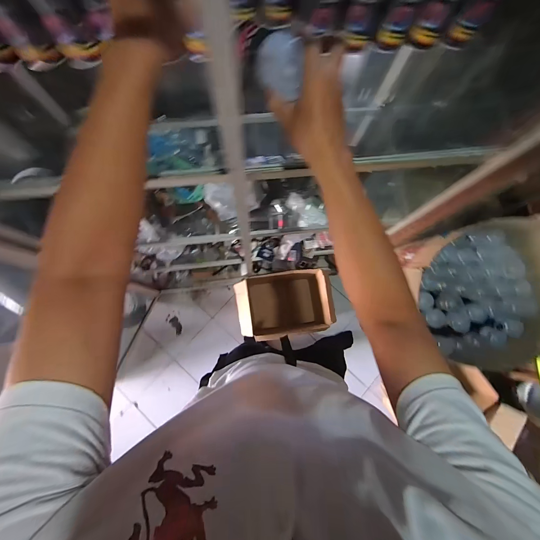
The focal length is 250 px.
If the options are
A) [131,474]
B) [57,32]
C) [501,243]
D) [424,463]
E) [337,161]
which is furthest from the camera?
[501,243]

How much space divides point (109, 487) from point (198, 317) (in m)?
1.374

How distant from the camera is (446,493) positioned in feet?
0.680

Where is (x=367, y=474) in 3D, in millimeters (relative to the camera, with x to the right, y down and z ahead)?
(89, 188, 234)

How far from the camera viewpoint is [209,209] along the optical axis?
98.0 centimetres

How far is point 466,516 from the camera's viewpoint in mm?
191

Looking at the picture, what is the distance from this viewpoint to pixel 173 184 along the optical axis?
398 millimetres

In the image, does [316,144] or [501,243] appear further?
[501,243]

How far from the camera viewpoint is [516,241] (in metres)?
0.875

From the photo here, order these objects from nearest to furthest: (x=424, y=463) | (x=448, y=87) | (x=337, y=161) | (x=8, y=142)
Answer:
(x=424, y=463) < (x=337, y=161) < (x=448, y=87) < (x=8, y=142)

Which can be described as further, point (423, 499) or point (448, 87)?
point (448, 87)

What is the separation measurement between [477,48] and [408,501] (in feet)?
3.140

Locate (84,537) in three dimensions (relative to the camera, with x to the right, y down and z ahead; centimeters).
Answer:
(-11.4, 16.4, 15.6)

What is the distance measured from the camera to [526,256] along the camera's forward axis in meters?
0.873

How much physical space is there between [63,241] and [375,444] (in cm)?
36.9

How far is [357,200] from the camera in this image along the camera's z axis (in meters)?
0.317

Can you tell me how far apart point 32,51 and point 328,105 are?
503 mm

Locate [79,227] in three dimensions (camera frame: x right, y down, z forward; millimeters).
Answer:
(-172, -39, 229)

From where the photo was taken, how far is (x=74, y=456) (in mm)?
184

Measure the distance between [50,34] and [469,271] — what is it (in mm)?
1223

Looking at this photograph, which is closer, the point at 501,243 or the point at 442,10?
the point at 442,10

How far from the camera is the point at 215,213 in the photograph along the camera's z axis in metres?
0.984

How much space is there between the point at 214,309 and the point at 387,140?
1.184 metres
